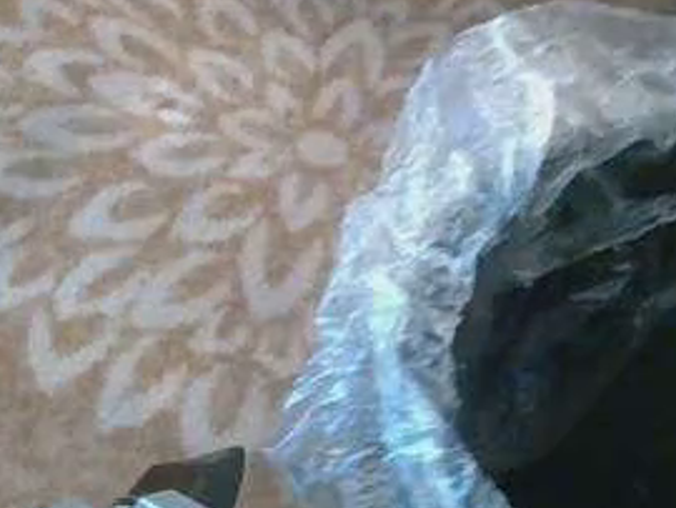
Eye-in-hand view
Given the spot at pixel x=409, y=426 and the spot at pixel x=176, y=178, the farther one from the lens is the spot at pixel x=176, y=178.
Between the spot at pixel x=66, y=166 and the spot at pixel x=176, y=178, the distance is 6.1 cm.
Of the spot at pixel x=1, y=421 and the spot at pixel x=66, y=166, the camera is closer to the spot at pixel x=1, y=421.
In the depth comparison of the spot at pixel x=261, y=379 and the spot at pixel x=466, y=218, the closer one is the spot at pixel x=466, y=218.
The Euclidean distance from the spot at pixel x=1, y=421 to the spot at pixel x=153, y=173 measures 17.4 cm.
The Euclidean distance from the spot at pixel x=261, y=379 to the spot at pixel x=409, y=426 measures 33.3 cm.
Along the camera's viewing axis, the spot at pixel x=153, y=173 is 58.6 cm out.
